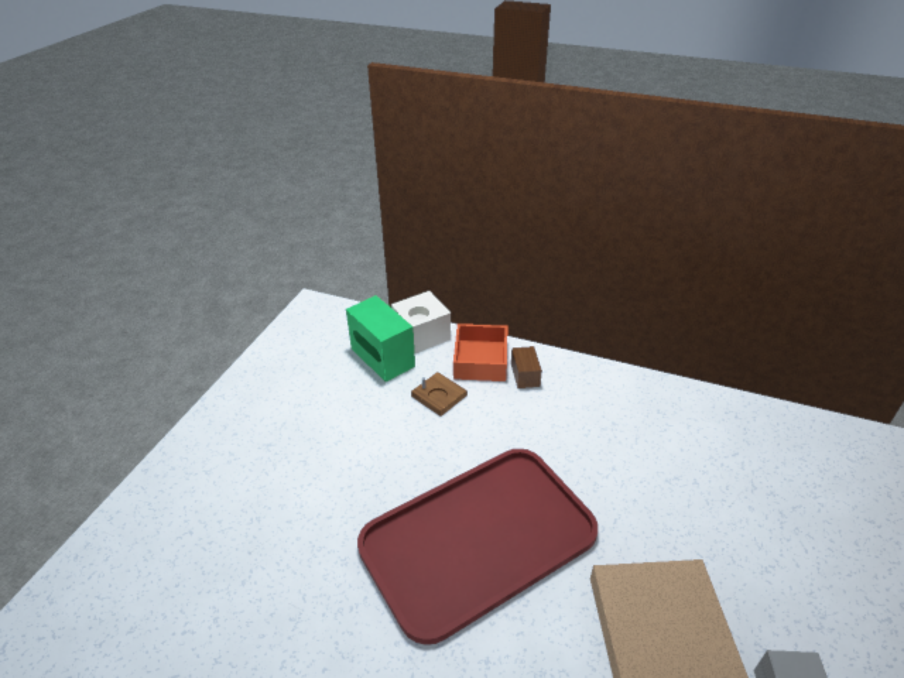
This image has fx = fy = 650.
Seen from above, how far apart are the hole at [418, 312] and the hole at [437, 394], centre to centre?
5.6 inches
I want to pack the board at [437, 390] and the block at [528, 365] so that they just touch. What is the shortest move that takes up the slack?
3.0 inches
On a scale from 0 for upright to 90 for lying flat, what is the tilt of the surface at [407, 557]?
90 degrees
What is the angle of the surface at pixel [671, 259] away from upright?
0 degrees
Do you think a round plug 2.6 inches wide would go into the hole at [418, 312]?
Nope
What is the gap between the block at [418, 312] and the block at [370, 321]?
0.5 inches
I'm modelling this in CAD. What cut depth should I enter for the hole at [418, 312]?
0.6 inches
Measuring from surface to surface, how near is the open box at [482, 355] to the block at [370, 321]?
2.4 inches
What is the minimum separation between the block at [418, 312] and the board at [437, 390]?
2.6 inches
